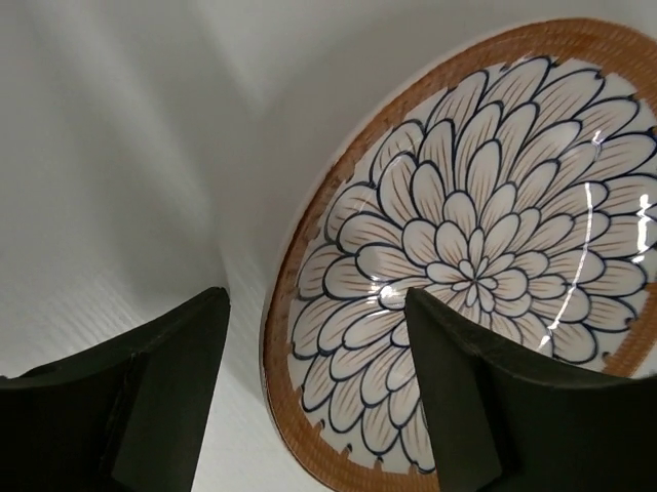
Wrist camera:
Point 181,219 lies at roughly 135mm from the camera.
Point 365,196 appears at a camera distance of 143mm.
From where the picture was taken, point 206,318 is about 121mm away.
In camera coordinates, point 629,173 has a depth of 173mm.
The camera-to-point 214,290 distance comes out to 138mm.
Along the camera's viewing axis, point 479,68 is 128mm out.
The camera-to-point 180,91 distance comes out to 121mm.
